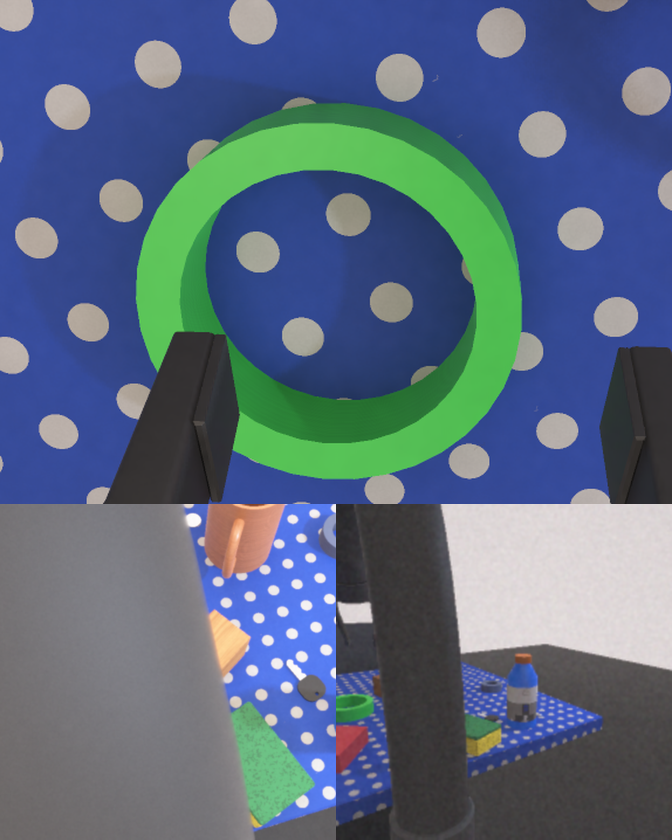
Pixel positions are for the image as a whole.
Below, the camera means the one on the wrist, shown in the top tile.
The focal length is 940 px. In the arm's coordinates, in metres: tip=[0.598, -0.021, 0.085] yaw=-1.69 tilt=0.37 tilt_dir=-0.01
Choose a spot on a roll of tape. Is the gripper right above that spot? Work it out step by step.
Roll of tape: pixel (301, 416)
Where the gripper would land: (451, 139)
Gap right in the picture ≈ -0.038 m
Gap up in the picture ≈ -0.078 m
Picture right, in the arm's axes = (cos(yaw), sin(yaw)) = (cos(-1.69), sin(-1.69)) = (-0.119, -0.993)
Picture up, in the arm's axes = (-sin(yaw), cos(yaw)) = (0.993, -0.119)
Move = gap right × picture right + gap up × picture up = -0.038 × (-0.119, -0.993) + (-0.078) × (0.993, -0.119) = (-0.073, 0.047) m
Target = tip + move = (0.598, -0.021) + (-0.073, 0.047) = (0.525, 0.026) m
Length of the move = √((-0.073)² + 0.047²) = 0.087 m
Lined up (within 0.02 m)? 0.087 ≥ 0.02, so no
